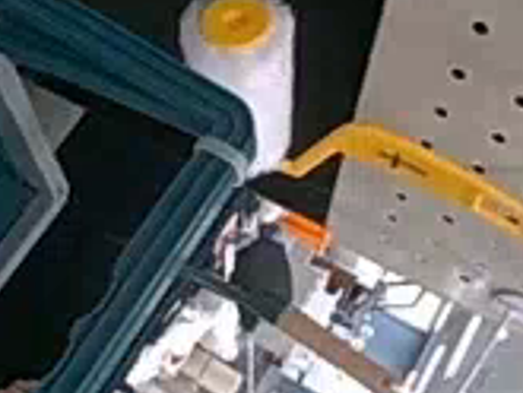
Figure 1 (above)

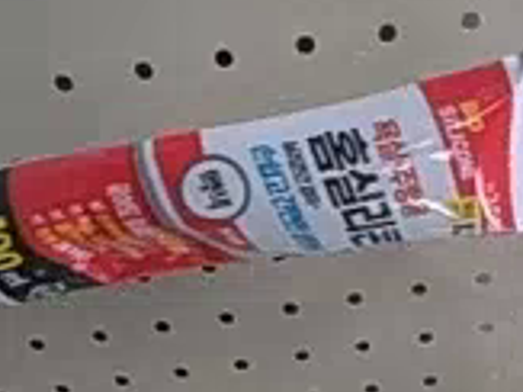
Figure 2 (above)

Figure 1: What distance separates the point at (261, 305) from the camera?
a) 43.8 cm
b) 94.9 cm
a) 43.8 cm
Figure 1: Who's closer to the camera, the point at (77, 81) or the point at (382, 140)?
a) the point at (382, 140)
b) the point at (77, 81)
b) the point at (77, 81)
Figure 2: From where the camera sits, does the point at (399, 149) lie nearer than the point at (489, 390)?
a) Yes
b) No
a) Yes
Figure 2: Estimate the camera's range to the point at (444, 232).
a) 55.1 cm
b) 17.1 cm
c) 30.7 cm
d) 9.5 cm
b) 17.1 cm
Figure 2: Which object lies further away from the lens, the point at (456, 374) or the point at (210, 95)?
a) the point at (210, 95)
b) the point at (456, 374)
b) the point at (456, 374)
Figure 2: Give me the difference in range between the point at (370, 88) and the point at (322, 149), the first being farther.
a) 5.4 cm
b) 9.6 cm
b) 9.6 cm
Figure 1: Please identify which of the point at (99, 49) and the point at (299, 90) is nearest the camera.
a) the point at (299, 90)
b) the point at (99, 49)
b) the point at (99, 49)
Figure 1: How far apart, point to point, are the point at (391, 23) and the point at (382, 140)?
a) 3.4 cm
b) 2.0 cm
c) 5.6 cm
c) 5.6 cm
